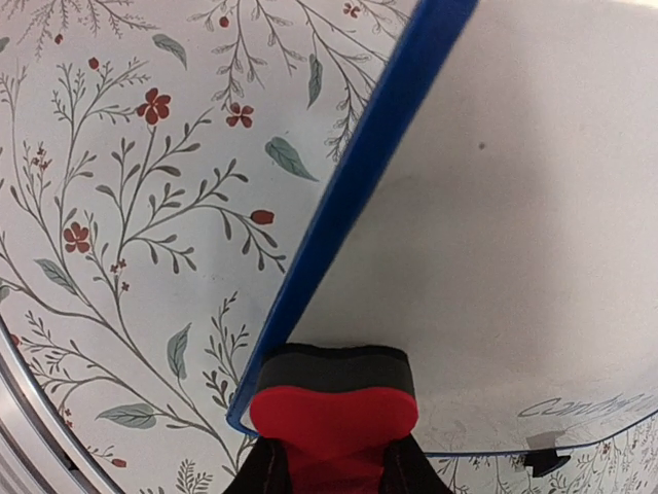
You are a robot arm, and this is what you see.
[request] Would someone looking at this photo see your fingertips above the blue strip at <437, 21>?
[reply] no
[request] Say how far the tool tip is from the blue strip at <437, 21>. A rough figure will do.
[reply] approx. 10 centimeters
